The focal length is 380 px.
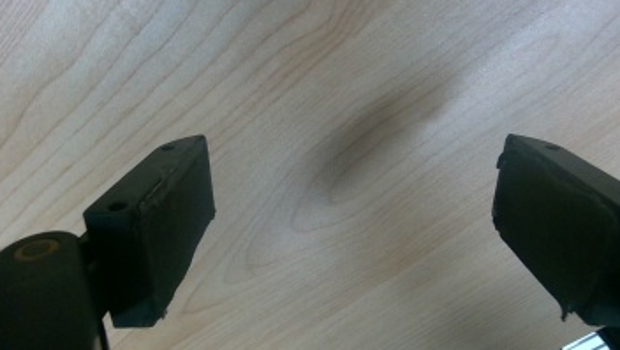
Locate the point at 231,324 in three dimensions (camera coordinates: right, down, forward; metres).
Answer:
(-0.039, 0.075, 0.195)

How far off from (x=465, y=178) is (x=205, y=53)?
0.114m

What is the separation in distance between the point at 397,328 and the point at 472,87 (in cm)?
11.7

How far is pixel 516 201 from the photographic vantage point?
9.4cm

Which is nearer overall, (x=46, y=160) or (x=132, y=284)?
(x=132, y=284)

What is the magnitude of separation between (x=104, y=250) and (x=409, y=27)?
117 mm

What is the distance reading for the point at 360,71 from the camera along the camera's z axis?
0.465 feet

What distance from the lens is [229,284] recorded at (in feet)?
0.609

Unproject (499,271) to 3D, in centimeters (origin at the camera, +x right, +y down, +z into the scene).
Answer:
(8.4, 4.3, 16.6)

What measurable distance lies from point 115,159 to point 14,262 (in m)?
0.108

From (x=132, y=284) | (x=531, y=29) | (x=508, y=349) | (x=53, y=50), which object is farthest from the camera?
(x=508, y=349)

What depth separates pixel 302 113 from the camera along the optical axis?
0.151 m

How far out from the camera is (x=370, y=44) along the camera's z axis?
0.138 meters

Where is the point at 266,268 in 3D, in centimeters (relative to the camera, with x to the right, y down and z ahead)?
(-2.0, 4.3, 18.0)

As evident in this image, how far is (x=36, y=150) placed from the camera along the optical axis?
0.565 feet

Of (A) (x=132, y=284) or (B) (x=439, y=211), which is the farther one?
(B) (x=439, y=211)

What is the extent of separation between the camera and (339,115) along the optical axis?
149mm

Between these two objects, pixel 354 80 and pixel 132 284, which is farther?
pixel 354 80

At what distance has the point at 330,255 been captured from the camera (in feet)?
0.567

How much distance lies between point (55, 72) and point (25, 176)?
5.3 centimetres

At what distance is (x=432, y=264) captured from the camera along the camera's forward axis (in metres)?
0.168

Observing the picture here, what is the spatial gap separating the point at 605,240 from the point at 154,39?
15.3 centimetres

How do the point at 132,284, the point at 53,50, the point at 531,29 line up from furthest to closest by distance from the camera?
the point at 53,50 > the point at 531,29 > the point at 132,284
